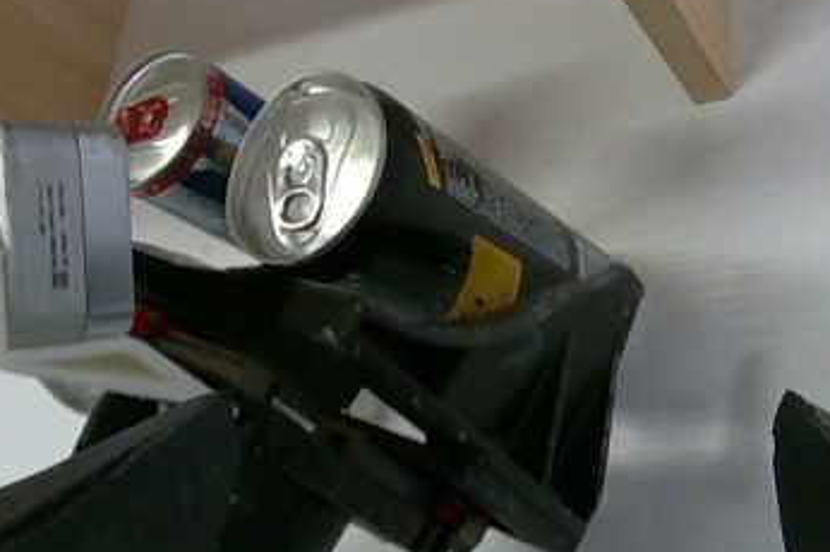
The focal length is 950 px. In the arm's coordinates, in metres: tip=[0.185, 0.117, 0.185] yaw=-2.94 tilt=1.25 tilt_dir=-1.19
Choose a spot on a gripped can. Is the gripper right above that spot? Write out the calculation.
Gripped can: pixel (351, 186)
Spot straight below the gripper: (796, 530)
Gap right in the picture ≈ -0.065 m
Gap up in the picture ≈ 0.072 m
Picture right, in the arm's axes = (cos(yaw), sin(yaw)) = (cos(-2.94), sin(-2.94)) = (-0.980, -0.200)
Picture up, in the arm's axes = (-sin(yaw), cos(yaw)) = (0.200, -0.980)
Move = gap right × picture right + gap up × picture up = -0.065 × (-0.980, -0.200) + 0.072 × (0.200, -0.980) = (0.078, -0.058) m
Goal = tip + move = (0.185, 0.117) + (0.078, -0.058) = (0.263, 0.059) m
Length of the move = √(0.078² + (-0.058)²) = 0.097 m
Lined up (within 0.02 m)? 0.097 ≥ 0.02, so no
